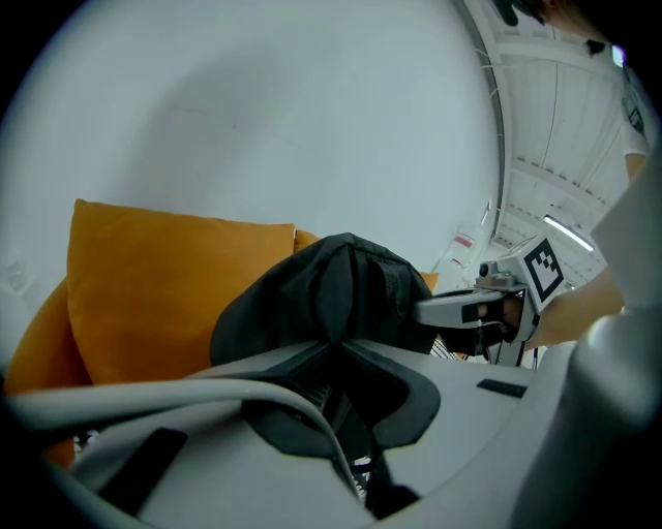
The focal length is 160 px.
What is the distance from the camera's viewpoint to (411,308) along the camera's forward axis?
15.9cm

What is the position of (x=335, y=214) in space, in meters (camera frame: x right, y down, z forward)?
(0.016, -0.166, 0.501)

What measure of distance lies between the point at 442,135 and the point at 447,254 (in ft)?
3.22

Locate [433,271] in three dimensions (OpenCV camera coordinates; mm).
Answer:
(931, 61, 1264)

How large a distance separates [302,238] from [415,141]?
63.1 cm

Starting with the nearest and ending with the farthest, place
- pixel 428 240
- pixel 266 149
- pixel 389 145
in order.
pixel 266 149 < pixel 389 145 < pixel 428 240

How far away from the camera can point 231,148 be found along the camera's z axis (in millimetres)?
258

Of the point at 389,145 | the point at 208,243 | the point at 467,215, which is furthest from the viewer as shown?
the point at 467,215

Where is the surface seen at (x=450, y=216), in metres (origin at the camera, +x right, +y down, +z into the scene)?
(0.884, -0.357, 0.965)

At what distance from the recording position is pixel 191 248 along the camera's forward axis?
0.20 m

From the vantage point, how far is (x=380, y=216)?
61.0 centimetres

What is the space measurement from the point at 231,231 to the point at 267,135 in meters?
0.24

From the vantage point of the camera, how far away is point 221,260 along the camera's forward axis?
23.1 cm

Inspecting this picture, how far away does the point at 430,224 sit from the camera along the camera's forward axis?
2.824ft

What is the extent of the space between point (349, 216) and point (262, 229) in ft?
1.08

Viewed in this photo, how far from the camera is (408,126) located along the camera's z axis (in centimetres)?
45.1

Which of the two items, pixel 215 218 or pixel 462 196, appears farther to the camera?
pixel 462 196

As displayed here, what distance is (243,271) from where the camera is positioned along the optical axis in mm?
252

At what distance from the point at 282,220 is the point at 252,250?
0.17m

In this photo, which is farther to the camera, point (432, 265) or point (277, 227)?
point (432, 265)

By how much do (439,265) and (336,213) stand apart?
122.0cm

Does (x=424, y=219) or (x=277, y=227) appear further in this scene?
(x=424, y=219)

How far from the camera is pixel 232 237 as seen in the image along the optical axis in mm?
246
